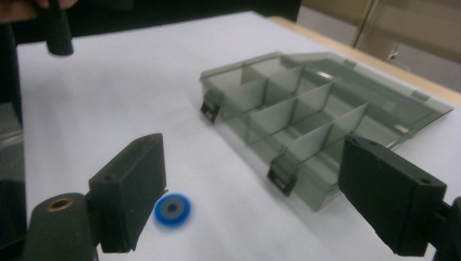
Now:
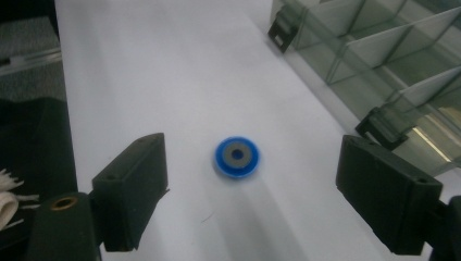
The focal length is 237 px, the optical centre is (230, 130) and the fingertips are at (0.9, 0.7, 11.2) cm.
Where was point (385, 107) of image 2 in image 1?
[278, 157]
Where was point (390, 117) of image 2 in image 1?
[283, 165]
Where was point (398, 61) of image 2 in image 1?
[300, 122]
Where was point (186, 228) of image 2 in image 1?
out of view
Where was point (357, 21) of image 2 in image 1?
[266, 96]
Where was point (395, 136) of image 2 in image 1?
[288, 179]
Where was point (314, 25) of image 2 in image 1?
[229, 104]
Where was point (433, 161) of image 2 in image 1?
[317, 195]
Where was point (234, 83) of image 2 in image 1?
[172, 150]
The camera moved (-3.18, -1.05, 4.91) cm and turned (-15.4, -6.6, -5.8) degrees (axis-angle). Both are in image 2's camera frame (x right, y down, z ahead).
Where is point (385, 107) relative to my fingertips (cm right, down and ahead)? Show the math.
Match in image 1: (278, 157)
Lens distortion: small
Without the rotation = (278, 157) rotated by (15.4, 6.6, 5.8) degrees = (308, 99)
Parallax in x = 308 - 385 = -77 px
Pixels from centre = 308 - 230 = 78 px
Depth = (focal length * move right - pixels from centre * move ahead) / parallax = (237 * (-3.18) - 78 * 4.91) / (-77) = (-753.66 - 382.98) / (-77) = -1136.64 / (-77) = 14.8 cm
Right of the camera = (x - centre x) * depth / focal length = (385 - 230) * 14.8 / 237 = 9.7 cm
Down from the camera = (y - centre y) * depth / focal length = (107 - 130) * 14.8 / 237 = -1.4 cm
From the fingertips = (right, down, depth) - fingertips = (9.7, -1.4, 14.8) - (0.9, 0.7, 11.2) = (8.8, -2.1, 3.6) cm
Would the fingertips close on that exact spot? no
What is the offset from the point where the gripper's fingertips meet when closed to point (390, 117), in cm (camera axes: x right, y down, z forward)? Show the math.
Match in image 1: (283, 165)
Lens distortion: small
Without the rotation = (283, 165) rotated by (15.4, 6.6, 5.8) degrees = (312, 108)
Parallax in x = 312 - 390 = -78 px
Pixels from centre = 312 - 230 = 82 px
Depth = (focal length * move right - pixels from centre * move ahead) / parallax = (237 * (-3.18) - 82 * 4.91) / (-78) = (-753.66 - 402.62) / (-78) = -1156.28 / (-78) = 14.8 cm
Right of the camera = (x - centre x) * depth / focal length = (390 - 230) * 14.8 / 237 = 10.0 cm
Down from the camera = (y - centre y) * depth / focal length = (117 - 130) * 14.8 / 237 = -0.8 cm
From the fingertips = (right, down, depth) - fingertips = (10.0, -0.8, 14.8) - (0.9, 0.7, 11.2) = (9.1, -1.5, 3.6) cm
Would the fingertips close on that exact spot? no
